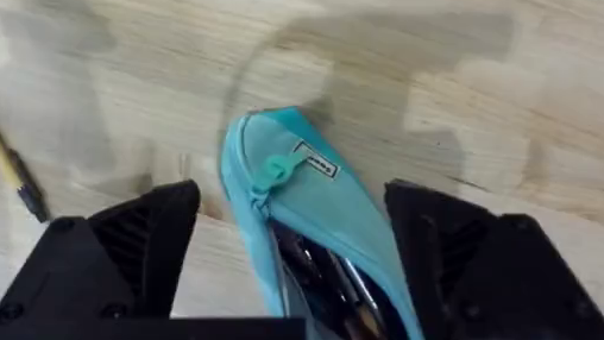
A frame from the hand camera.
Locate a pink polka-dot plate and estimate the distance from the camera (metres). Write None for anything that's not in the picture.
None
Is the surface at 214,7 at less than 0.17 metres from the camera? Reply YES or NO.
NO
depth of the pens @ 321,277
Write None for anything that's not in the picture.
around 0.318 metres
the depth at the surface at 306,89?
around 0.330 metres
